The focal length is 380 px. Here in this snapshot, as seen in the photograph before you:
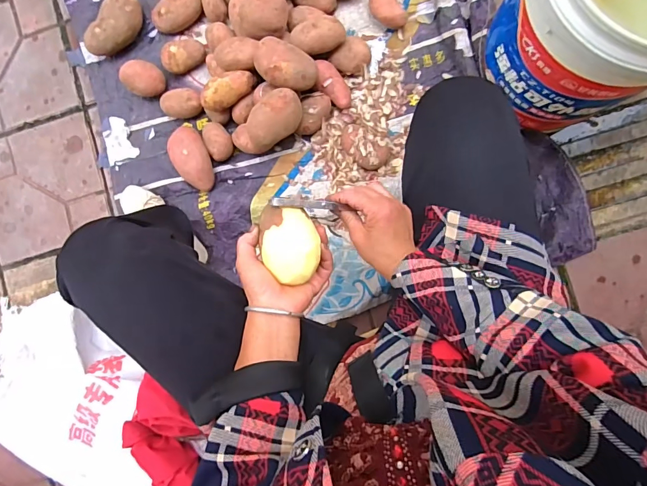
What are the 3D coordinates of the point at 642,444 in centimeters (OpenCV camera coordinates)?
(15.8, 10.0, 18.9)

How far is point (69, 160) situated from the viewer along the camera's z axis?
873mm

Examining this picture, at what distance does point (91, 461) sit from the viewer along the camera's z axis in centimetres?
83.5

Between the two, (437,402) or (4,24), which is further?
(4,24)

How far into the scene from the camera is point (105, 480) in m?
0.834

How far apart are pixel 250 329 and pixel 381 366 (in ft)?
0.485

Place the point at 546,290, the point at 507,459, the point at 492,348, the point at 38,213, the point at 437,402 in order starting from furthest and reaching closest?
1. the point at 38,213
2. the point at 546,290
3. the point at 492,348
4. the point at 437,402
5. the point at 507,459

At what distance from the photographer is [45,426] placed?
82.8 cm

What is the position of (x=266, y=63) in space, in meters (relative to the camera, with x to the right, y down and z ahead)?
(-0.108, -0.339, 0.719)

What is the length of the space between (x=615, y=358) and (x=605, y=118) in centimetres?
69.0

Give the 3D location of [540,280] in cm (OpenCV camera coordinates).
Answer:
(25.3, 4.4, 44.2)

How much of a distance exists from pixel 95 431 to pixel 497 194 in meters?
0.917

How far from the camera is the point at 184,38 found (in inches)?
33.35

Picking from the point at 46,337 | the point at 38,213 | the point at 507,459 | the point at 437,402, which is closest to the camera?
the point at 507,459

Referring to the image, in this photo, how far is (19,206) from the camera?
886mm

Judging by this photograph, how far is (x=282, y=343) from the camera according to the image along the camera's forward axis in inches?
16.54

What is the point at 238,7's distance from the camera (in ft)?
2.447

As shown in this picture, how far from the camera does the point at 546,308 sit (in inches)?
14.01

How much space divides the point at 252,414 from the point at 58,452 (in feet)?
2.434

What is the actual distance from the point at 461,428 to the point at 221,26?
84.3cm

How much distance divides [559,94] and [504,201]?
0.267 meters

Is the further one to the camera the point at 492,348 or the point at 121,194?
the point at 121,194

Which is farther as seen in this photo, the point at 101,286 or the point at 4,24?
the point at 4,24
